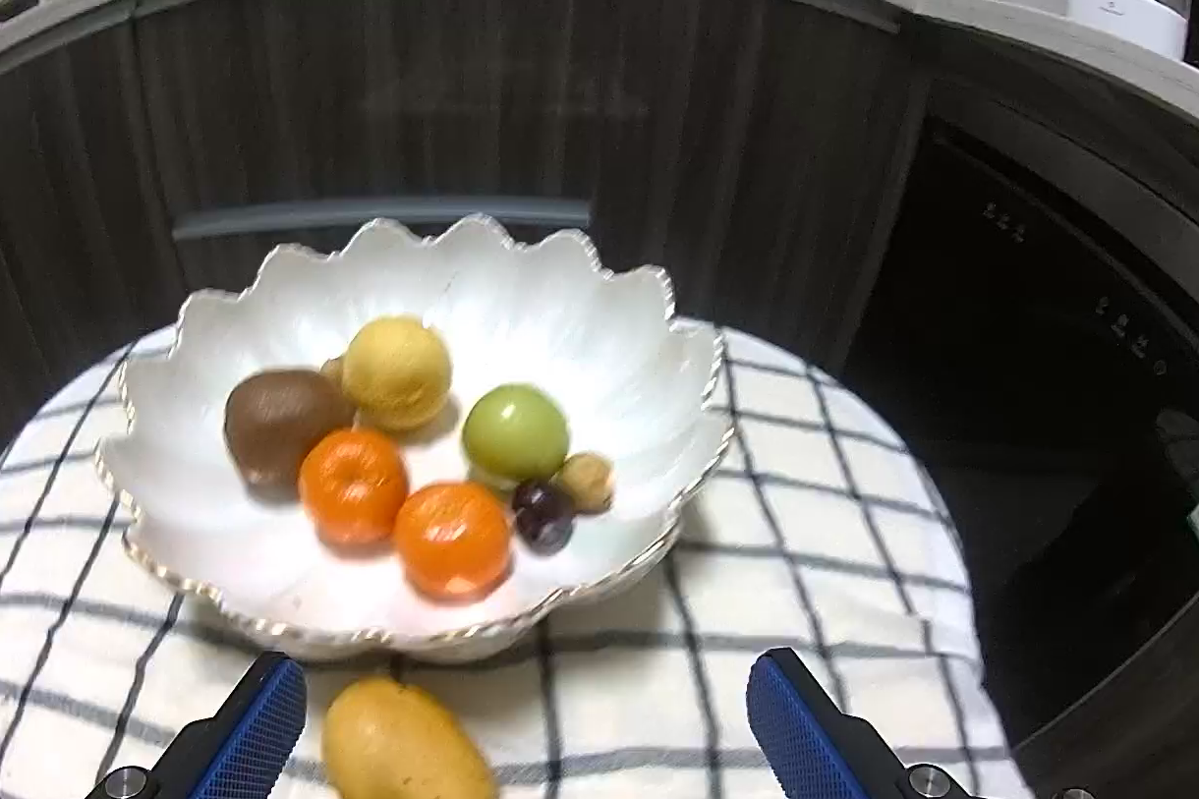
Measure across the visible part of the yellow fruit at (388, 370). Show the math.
Physical span ≈ 5.6 cm
Edge pixels: (350, 343), (442, 409)
Apparent span = √((442 − 350)² + (409 − 343)²) = 113 px
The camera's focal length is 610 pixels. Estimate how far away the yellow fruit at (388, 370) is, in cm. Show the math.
Distance from the camera = focal length × physical span ÷ apparent span = 610 × 5.6 ÷ 113 = 30.2 cm
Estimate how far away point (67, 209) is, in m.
0.654
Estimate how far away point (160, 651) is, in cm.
22.3
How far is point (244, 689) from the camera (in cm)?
9.2
